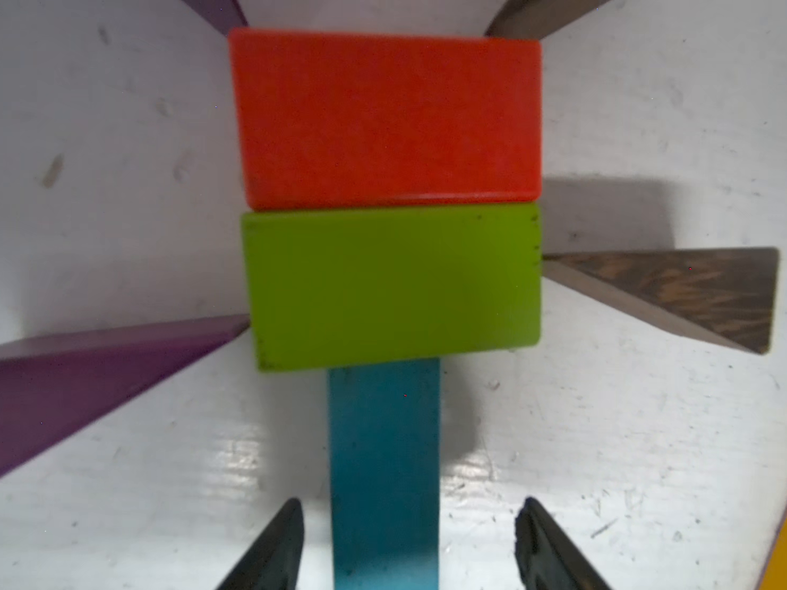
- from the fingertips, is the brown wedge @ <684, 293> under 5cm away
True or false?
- false
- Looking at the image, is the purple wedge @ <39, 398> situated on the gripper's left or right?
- left
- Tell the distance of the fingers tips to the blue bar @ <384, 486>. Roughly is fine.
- 1cm
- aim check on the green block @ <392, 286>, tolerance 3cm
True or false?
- false
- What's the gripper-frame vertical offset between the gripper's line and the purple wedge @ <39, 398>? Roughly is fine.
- up 5cm
